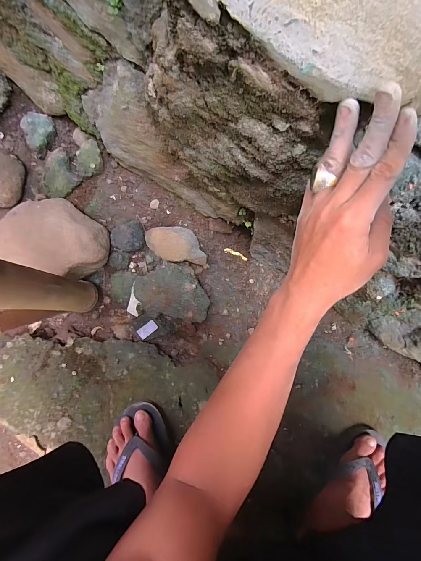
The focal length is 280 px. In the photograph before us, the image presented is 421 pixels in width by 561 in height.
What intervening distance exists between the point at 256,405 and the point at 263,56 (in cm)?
30.8

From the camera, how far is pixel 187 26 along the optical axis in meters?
0.25

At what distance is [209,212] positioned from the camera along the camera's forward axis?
23.72 inches

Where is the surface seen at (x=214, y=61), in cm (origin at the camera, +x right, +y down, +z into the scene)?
(0.4, -20.7, 26.8)

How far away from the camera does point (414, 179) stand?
0.30 m

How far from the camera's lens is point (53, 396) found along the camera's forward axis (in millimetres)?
565

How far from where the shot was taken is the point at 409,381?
603mm

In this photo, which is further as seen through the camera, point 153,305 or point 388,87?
point 153,305

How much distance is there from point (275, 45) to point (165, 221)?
0.46m

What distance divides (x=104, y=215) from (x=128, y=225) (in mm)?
89

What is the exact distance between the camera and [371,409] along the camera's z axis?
59.0 cm

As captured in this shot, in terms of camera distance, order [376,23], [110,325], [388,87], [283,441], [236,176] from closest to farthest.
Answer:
[376,23] < [388,87] < [236,176] < [283,441] < [110,325]

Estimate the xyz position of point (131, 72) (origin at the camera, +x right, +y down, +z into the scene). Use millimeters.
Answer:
(-117, -306, 419)

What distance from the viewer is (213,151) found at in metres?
0.38

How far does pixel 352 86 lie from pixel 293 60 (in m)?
0.05

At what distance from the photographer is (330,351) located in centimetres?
60.1

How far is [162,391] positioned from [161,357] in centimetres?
6.6

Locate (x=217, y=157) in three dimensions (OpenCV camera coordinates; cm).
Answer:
(1.0, -16.6, 38.4)

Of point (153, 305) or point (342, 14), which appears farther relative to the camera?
point (153, 305)

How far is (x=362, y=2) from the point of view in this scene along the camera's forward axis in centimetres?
16.8

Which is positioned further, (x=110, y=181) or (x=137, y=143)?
(x=110, y=181)

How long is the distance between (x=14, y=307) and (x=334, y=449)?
2.029 feet

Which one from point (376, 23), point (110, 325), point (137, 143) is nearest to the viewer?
point (376, 23)
